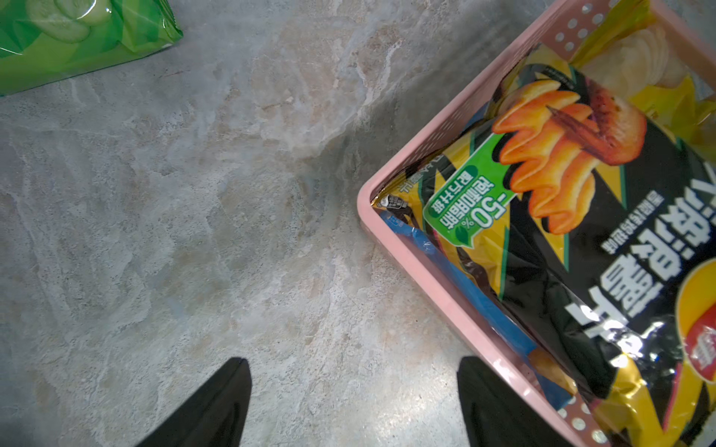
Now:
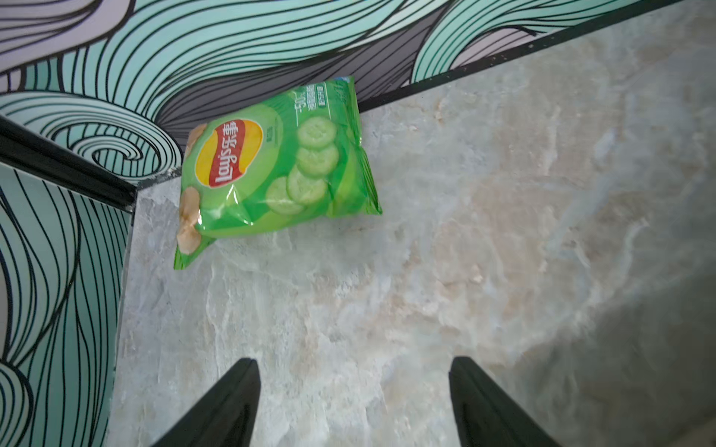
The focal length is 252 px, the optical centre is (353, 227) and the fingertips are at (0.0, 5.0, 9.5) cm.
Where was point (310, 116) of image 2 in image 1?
out of view
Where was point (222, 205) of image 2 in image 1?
out of view
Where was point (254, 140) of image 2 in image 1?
out of view
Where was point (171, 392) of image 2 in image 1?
out of view
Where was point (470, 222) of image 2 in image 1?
[279, 56]
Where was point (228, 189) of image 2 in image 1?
out of view
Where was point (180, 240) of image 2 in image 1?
out of view
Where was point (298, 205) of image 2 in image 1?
[78, 24]
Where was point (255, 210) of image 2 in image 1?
[19, 32]
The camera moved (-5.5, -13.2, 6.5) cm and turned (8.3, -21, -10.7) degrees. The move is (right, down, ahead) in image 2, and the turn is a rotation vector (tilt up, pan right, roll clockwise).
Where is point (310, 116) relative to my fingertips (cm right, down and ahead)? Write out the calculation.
Same point in image 1: out of view, so can't triangulate
Depth by eye ≈ 23.9 cm
Right of the camera ≈ -4.1 cm
Down from the camera ≈ -9.9 cm
Offset = (right, down, depth) − fingertips = (-4.1, -9.9, 23.9) − (0.0, 5.0, 9.5) = (-4.1, -14.9, 14.4) cm
Between the fingers? no
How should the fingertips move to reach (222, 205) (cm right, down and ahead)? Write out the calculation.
Same point in image 1: out of view, so can't triangulate
Depth by eye ≈ 22.5 cm
Right of the camera = (x − centre x) × depth / focal length = (222 − 353) × 22.5 / 252 = -11.7 cm
Down from the camera = (y − centre y) × depth / focal length = (205 − 227) × 22.5 / 252 = -2.0 cm
Offset = (right, down, depth) − fingertips = (-11.7, -2.0, 22.5) − (0.0, 5.0, 9.5) = (-11.7, -7.0, 13.0) cm
Between the fingers? no
